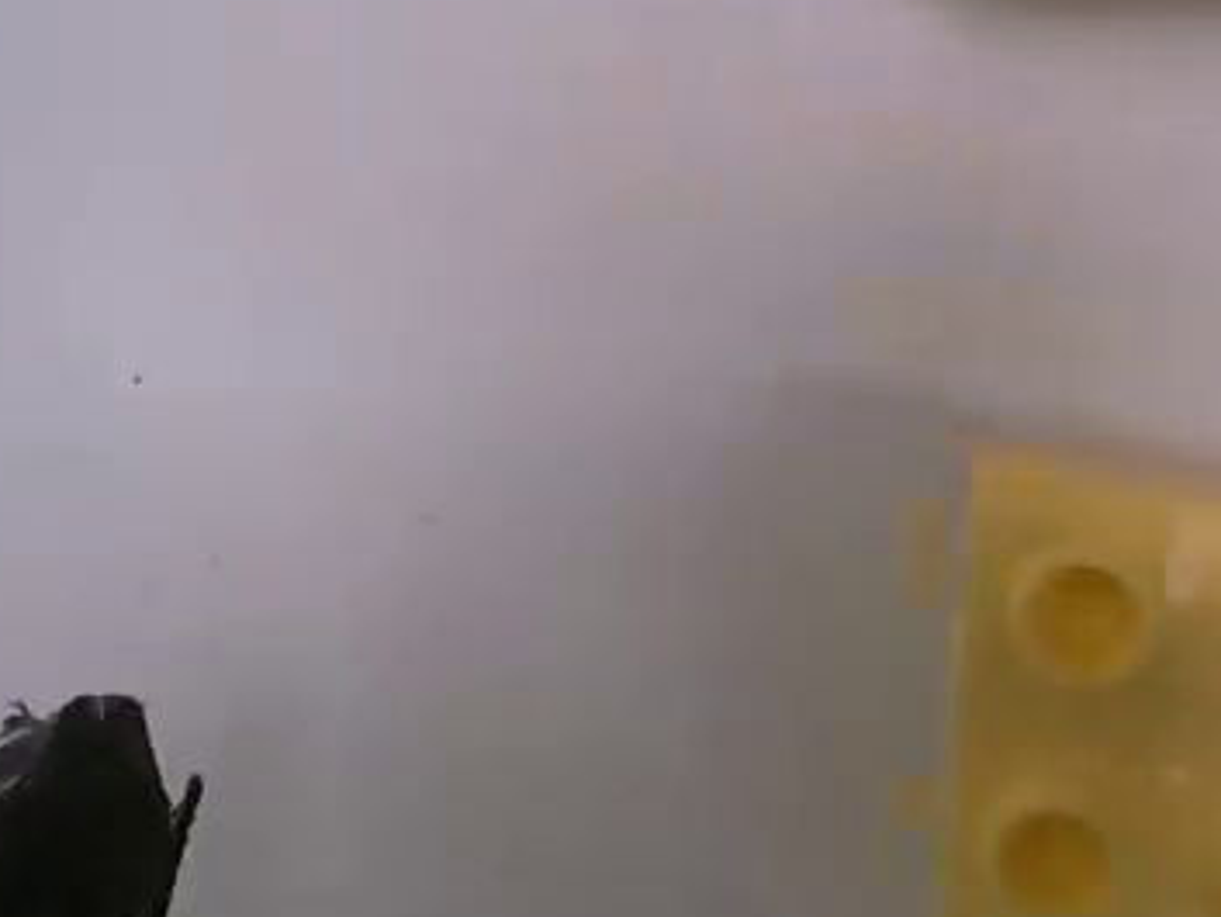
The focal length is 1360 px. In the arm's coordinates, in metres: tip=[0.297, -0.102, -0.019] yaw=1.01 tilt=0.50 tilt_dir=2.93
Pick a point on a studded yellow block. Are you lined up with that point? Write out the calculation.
Studded yellow block: pixel (1184, 776)
Where the gripper would land: (853, 707)
Gap right in the image ~ 0.024 m
Gap up in the image ~ 0.002 m
Image right, in the arm's axes = (cos(yaw), sin(yaw)) = (cos(1.01), sin(1.01)) = (0.532, 0.847)
Image up, in the arm's axes = (-sin(yaw), cos(yaw)) = (-0.847, 0.532)
Move = gap right * image right + gap up * image up = 0.024 * (0.532, 0.847) + 0.002 * (-0.847, 0.532) = (0.011, 0.021) m
Target = tip + move = (0.297, -0.102) + (0.011, 0.021) = (0.308, -0.081) m
Length of the move = sqrt(0.011**2 + 0.021**2) = 0.024 m
Lined up (within 0.02 m)? 0.024 >= 0.02, so no
